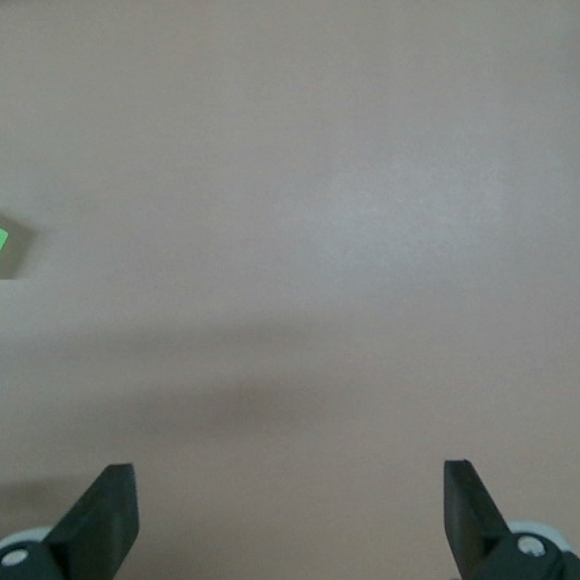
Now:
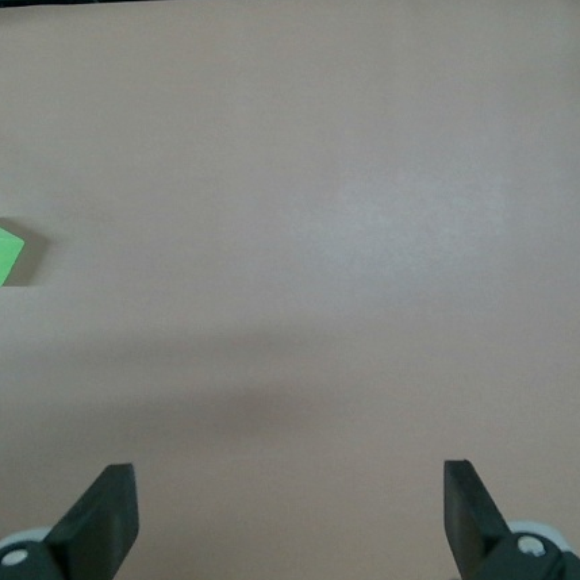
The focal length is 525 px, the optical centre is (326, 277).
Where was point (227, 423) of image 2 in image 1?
[219, 418]
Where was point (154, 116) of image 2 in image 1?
[141, 103]
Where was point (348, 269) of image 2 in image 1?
[342, 259]
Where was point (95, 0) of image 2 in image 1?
out of view
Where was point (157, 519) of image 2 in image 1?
[148, 517]
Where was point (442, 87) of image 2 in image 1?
[438, 71]
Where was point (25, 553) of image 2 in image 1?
on the gripper
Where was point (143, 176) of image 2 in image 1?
[131, 165]
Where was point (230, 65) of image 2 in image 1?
[219, 49]
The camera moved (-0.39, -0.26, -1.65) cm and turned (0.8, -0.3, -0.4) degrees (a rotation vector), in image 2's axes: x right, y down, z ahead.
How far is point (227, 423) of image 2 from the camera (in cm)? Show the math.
Same point in image 1: (219, 418)
Lens distortion: small
With the camera's turn undone = (219, 418) rotated by (-0.8, 0.3, 0.4) degrees = (220, 425)
Shift in x = 220 − 227 = -7 px, too small to triangulate
Depth ≈ 62.1 cm
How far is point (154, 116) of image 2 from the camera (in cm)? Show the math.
Same point in image 1: (141, 103)
Lens distortion: small
With the camera's turn undone = (141, 103) rotated by (-0.8, 0.3, 0.4) degrees = (146, 110)
Shift in x = 146 − 154 = -8 px, too small to triangulate
Depth ≈ 62.0 cm
